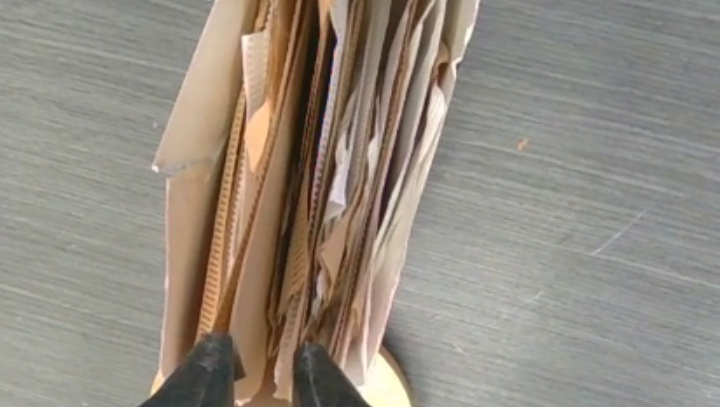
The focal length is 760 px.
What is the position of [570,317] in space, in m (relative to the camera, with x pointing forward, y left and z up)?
(0.330, -0.089, -0.049)

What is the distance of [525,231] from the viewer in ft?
1.06

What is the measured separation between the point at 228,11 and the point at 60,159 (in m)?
0.19

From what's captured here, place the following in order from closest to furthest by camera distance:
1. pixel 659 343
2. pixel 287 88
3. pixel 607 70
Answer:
1. pixel 287 88
2. pixel 607 70
3. pixel 659 343

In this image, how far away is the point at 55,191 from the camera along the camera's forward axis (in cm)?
33.4

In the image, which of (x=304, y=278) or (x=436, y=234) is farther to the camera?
(x=436, y=234)

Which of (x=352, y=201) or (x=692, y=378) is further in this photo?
(x=692, y=378)

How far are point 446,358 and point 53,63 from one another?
21.6 cm

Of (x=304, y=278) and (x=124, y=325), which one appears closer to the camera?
(x=304, y=278)

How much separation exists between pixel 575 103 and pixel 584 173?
0.03m

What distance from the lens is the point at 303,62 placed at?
0.17 metres

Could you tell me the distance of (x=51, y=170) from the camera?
0.33m

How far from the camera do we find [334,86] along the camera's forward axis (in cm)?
17.1

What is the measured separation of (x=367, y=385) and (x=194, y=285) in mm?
143

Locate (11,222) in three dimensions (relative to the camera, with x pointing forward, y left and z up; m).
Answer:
(0.339, 0.164, -0.009)

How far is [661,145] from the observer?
312 millimetres

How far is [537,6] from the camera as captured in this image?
303 mm

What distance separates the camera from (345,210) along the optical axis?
178 millimetres

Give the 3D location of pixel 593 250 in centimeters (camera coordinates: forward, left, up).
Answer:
(32.4, -9.5, -2.0)

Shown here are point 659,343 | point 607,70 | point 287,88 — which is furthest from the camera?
point 659,343

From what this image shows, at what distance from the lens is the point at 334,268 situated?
17.9 centimetres
